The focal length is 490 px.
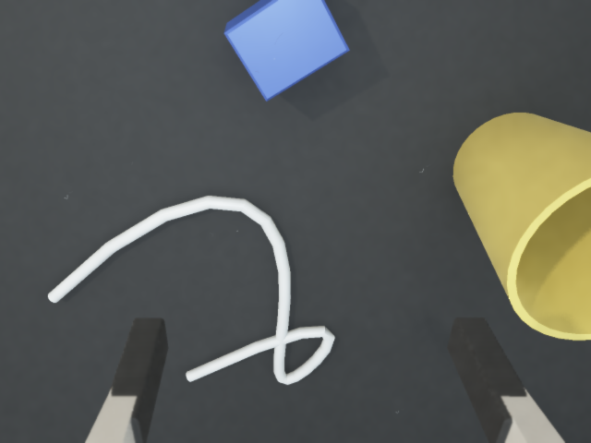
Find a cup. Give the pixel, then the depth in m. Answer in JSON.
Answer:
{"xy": [580, 241], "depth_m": 0.224}

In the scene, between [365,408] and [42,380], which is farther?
[365,408]

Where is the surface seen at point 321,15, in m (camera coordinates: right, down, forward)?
(0.009, -0.075, 0.179)

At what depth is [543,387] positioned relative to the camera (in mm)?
332

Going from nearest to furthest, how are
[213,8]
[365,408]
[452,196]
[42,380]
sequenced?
[213,8] < [452,196] < [42,380] < [365,408]

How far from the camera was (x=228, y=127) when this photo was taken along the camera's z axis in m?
0.227

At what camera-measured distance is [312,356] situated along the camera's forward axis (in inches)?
11.80

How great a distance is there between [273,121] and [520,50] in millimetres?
111

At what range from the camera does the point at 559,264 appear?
0.221 meters

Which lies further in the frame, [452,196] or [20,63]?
[452,196]

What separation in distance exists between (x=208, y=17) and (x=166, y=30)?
1.9 cm

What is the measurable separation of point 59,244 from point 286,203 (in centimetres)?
12.2

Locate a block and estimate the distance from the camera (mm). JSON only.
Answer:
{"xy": [284, 41], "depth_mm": 183}

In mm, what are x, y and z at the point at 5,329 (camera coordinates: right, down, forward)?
(-171, 64, 276)

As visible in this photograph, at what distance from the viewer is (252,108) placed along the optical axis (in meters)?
0.223

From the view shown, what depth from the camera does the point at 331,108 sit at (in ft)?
0.742

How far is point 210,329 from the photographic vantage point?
28.7 cm

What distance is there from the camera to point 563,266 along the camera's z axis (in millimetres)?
220
